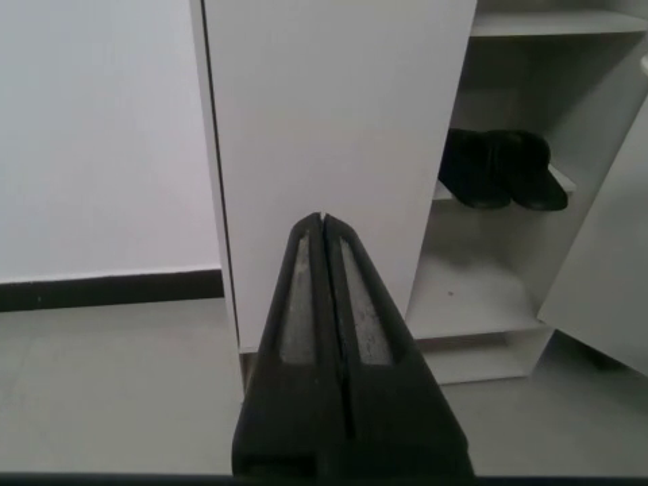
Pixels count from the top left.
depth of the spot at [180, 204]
77.5 centimetres.

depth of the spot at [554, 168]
68.3 centimetres.

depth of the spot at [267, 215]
48.2 centimetres.

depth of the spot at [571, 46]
63.9 centimetres.

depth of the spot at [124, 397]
71.9 centimetres.

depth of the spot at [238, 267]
51.7 centimetres.

